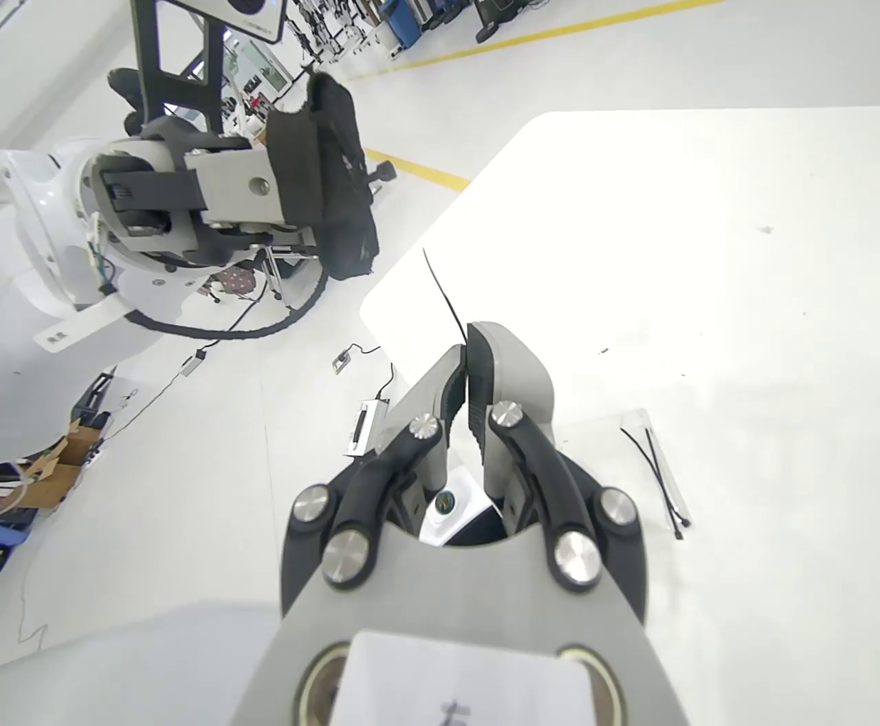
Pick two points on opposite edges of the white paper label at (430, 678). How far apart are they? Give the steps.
True size ≈ 3.7 cm
Endpoints: (342, 678), (590, 678)
Size in pixels = 590 - 342 = 248 px
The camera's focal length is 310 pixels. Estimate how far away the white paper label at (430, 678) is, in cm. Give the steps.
Distance = focal length * true size / size in pixels = 310 * 3.7 / 248 = 4.6 cm
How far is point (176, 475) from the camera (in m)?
2.076
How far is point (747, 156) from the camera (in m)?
0.374
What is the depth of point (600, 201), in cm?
46.2
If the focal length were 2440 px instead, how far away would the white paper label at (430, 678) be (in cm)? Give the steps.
Distance = focal length * true size / size in pixels = 2440 * 3.7 / 248 = 36.4 cm
